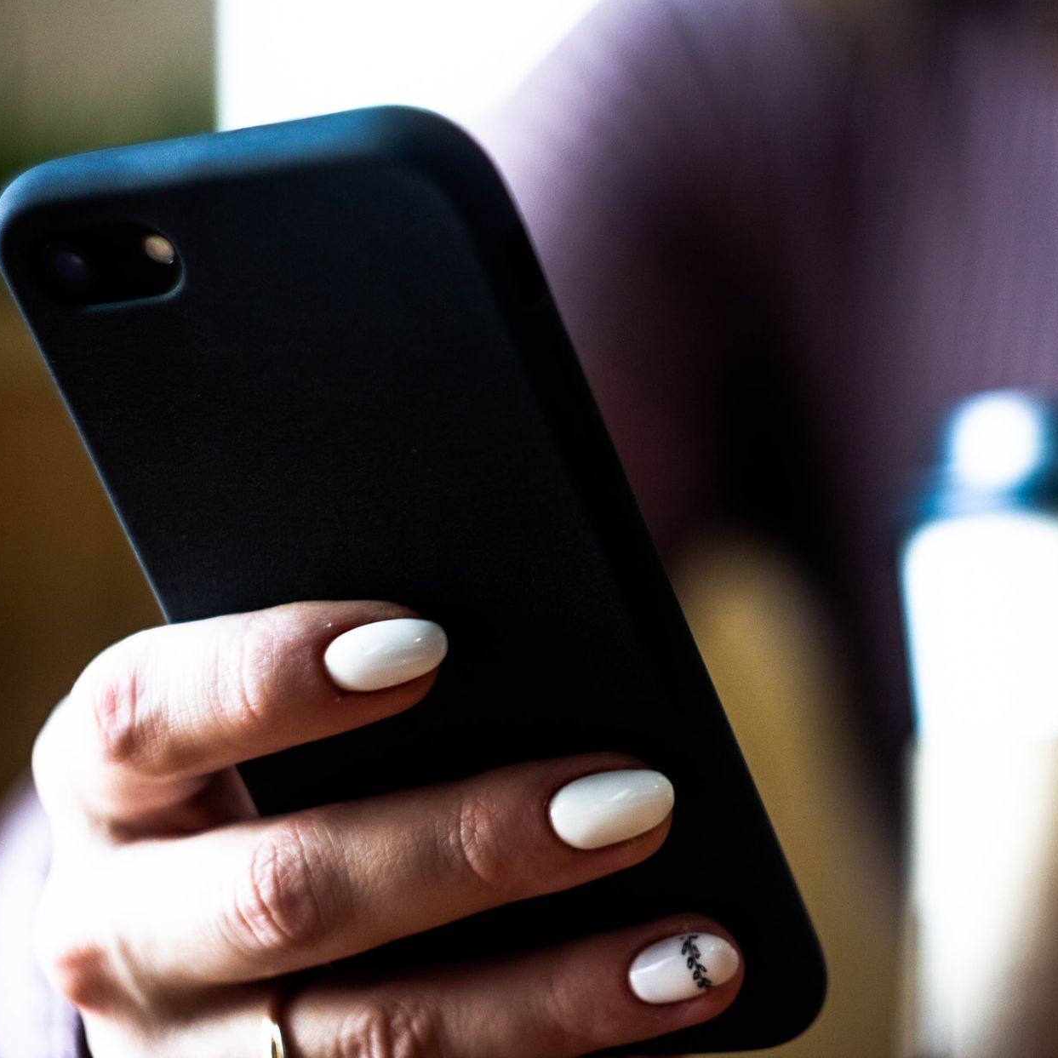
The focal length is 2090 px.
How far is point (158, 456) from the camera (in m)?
0.327
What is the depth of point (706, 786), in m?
0.333
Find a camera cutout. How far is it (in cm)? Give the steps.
Position in the image: (107, 263)
Endpoints: (36, 266), (181, 261)
Size in the image = sqrt((181 - 36)**2 + (266 - 261)**2) = 145 px
Real size ~ 2.2 cm
Distance = focal length * real size / size in the image = 2090 * 2.2 / 145 = 31.7 cm
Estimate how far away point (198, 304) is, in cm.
31.1
